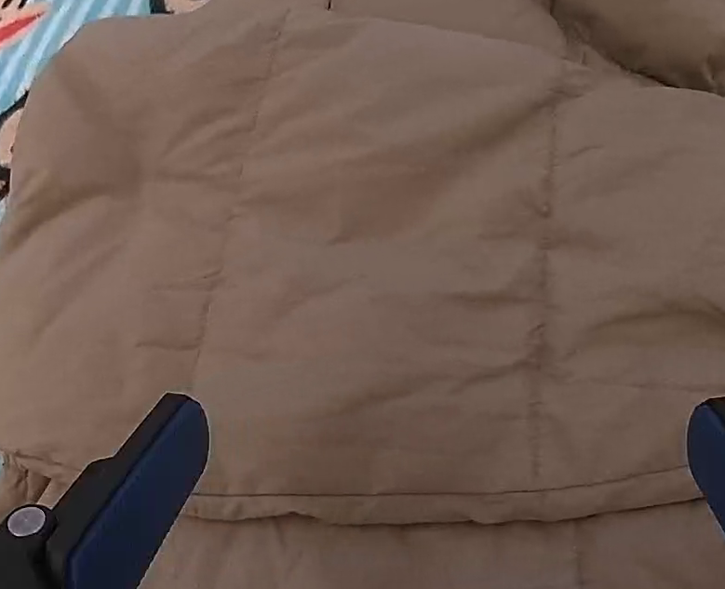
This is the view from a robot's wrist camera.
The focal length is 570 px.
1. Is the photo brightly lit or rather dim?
The photo is rather dim, with soft, muted light.
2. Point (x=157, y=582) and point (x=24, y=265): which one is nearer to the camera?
point (x=157, y=582)
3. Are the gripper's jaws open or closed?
Open, with a wide gap
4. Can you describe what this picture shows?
A brown, padded fabric item with stitched seams lies on a colourful patterned surface, with two dark blue gripper jaws in the lower corners.
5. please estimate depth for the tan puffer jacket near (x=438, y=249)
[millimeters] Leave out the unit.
167
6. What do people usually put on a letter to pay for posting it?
A postage stamp
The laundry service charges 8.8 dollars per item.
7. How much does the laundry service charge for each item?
The laundry service charges 8.8 dollars per item.
